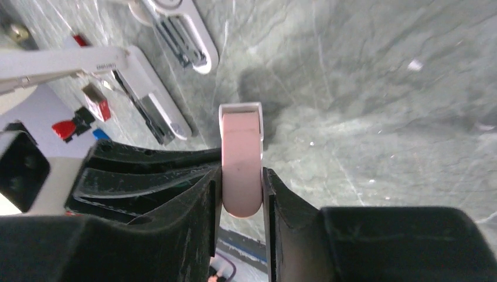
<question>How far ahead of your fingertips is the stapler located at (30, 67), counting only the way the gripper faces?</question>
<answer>Approx. 72 mm</answer>
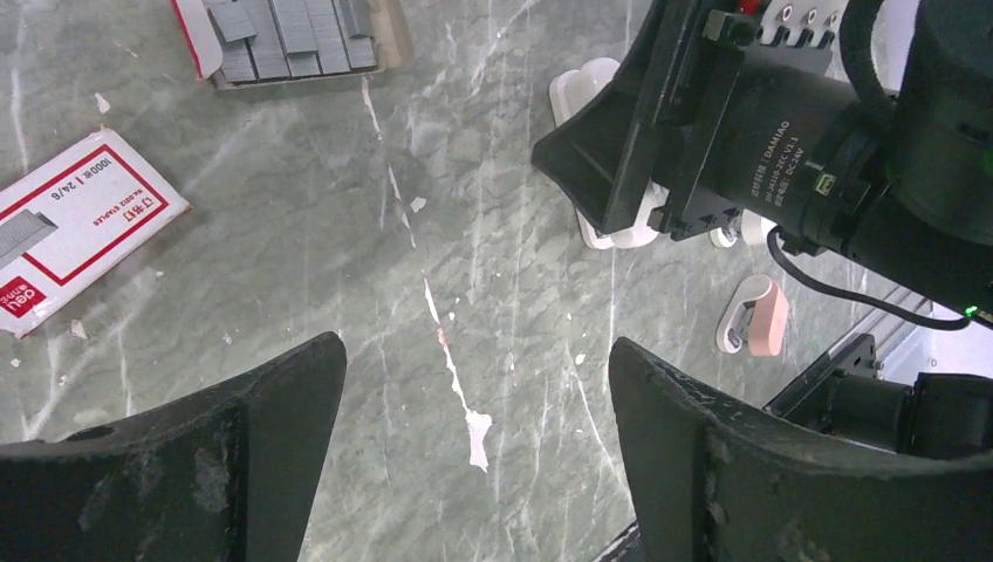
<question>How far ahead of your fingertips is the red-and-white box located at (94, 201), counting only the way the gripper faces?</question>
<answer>Approx. 47 mm</answer>
